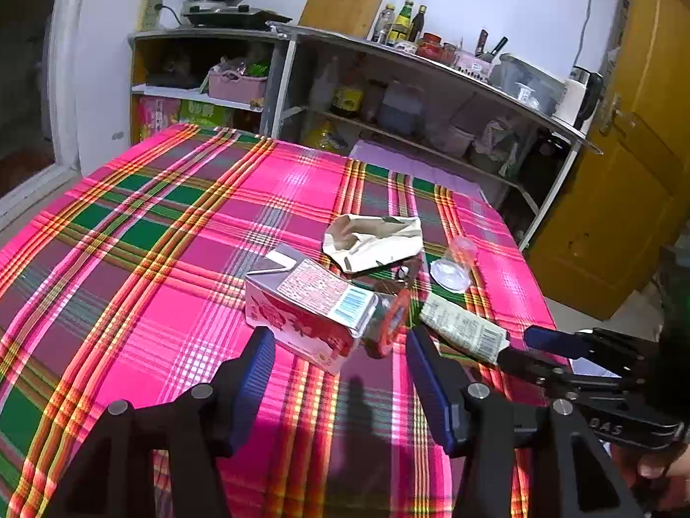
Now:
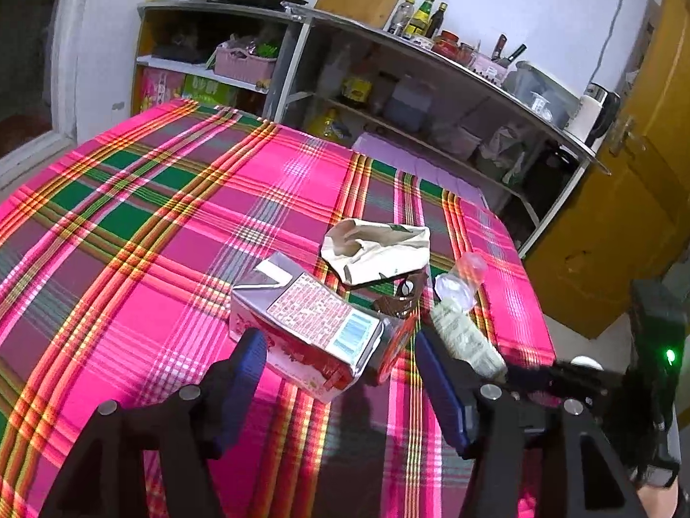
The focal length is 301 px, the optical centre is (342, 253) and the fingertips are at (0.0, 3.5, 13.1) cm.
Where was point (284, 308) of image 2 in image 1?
[290, 287]
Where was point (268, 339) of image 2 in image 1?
[280, 316]
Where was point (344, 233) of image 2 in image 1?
[342, 229]
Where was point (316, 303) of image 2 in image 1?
[318, 282]
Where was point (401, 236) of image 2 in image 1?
[395, 227]
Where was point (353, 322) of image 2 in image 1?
[351, 295]
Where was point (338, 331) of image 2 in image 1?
[338, 303]
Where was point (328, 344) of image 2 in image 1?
[329, 312]
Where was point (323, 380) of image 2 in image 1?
[329, 350]
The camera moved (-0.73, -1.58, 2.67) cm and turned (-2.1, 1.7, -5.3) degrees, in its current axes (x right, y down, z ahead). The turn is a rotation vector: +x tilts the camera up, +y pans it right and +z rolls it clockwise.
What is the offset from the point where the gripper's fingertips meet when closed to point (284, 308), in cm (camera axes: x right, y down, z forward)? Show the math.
Same point in image 1: (290, 287)
Lens distortion: small
With the camera's turn undone = (290, 287) rotated by (2.1, -1.7, 5.3) degrees = (279, 271)
Parallax in y = 271 − 308 = -37 px
Pixels from centre = 271 − 253 = 18 px
Depth = (focal length × move down − pixels from centre × move ahead) ÷ parallax = (301 × (-1.58) − 18 × 2.67) ÷ (-37) = (-475.58 − 48.06) ÷ (-37) = -523.64 ÷ (-37) = 14.2 cm
Right of the camera = (x − centre x) × depth ÷ focal length = (284 − 342) × 14.2 ÷ 301 = -2.7 cm
Down from the camera = (y − centre y) × depth ÷ focal length = (308 − 253) × 14.2 ÷ 301 = 2.6 cm
Offset = (right, down, depth) − fingertips = (-2.7, 2.6, 14.2) − (0.0, 3.5, 13.1) = (-2.7, -0.9, 1.1) cm
Between the fingers? maybe
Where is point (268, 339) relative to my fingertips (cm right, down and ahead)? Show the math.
Same point in image 1: (280, 316)
Lens distortion: small
With the camera's turn undone = (280, 316) rotated by (2.1, -1.7, 5.3) degrees = (266, 299)
Parallax in y = 299 − 339 = -40 px
Pixels from centre = 299 − 253 = 46 px
Depth = (focal length × move down − pixels from centre × move ahead) ÷ parallax = (301 × (-1.58) − 46 × 2.67) ÷ (-40) = (-475.58 − 122.82) ÷ (-40) = -598.4 ÷ (-40) = 15.0 cm
Right of the camera ≈ -3.9 cm
Down from the camera ≈ 4.5 cm
Offset = (right, down, depth) − fingertips = (-3.9, 4.5, 15.0) − (0.0, 3.5, 13.1) = (-3.9, 1.0, 1.9) cm
Between the fingers? no
